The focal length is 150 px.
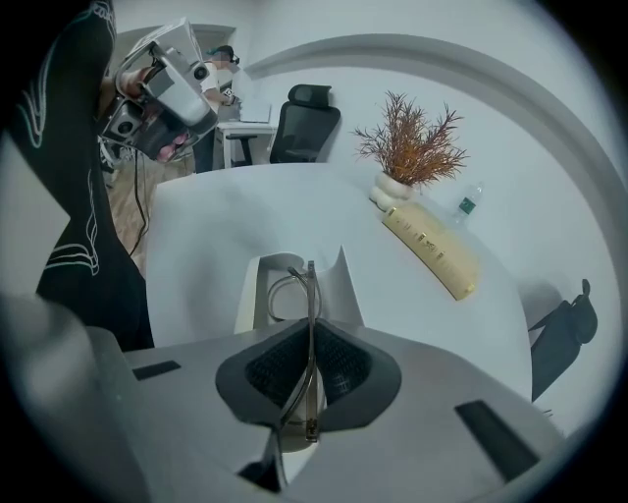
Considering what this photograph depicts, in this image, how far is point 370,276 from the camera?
20.1cm

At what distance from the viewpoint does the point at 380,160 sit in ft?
1.074

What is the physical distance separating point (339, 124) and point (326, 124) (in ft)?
0.306

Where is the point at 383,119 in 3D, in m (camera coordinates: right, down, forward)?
(0.398, -0.736, 0.639)

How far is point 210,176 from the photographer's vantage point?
0.296m

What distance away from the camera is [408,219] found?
262 millimetres

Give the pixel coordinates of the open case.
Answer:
(258, 294)

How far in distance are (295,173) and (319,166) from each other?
142 millimetres

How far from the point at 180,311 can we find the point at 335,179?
1.539 ft

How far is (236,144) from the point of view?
1.694m

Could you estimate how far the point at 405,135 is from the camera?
0.226 m

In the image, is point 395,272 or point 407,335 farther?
point 395,272

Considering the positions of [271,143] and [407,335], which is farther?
[271,143]

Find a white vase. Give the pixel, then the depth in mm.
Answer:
[390,190], 314 mm

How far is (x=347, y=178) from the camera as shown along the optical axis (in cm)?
47.0

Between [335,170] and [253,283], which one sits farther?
[335,170]

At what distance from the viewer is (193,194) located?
239 millimetres

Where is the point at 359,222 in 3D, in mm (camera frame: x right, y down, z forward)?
(94, -53, 291)

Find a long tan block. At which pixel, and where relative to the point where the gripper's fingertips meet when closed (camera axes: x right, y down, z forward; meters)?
[432, 246], offset (0.223, -0.058, 0.121)

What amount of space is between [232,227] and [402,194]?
363mm
